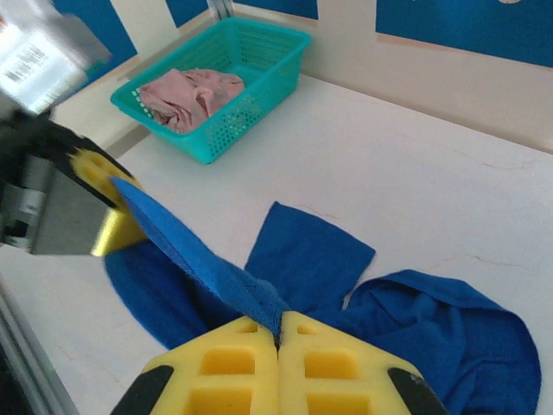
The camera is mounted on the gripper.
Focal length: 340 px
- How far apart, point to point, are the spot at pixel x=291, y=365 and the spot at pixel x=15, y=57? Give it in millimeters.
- 172 mm
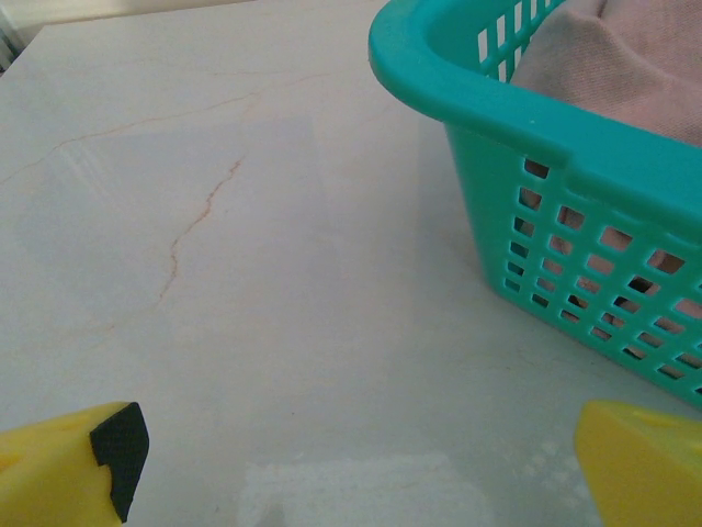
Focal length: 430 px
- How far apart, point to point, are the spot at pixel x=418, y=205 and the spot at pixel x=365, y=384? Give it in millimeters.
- 92 mm
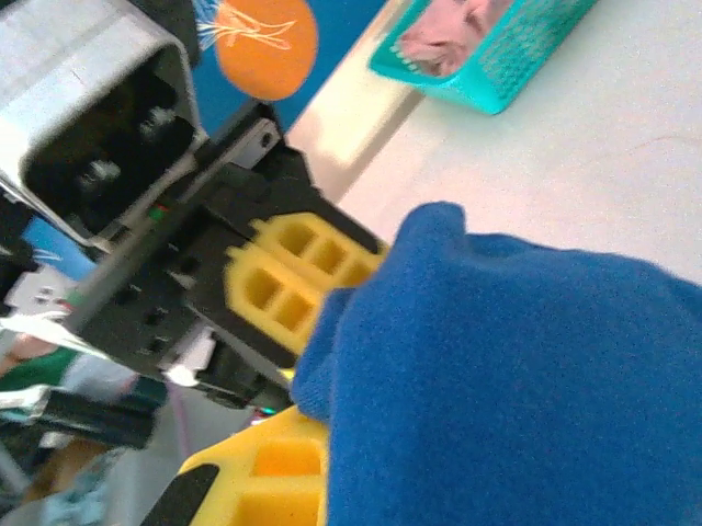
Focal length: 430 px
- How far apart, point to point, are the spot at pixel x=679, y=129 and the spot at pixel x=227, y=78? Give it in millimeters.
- 578 mm
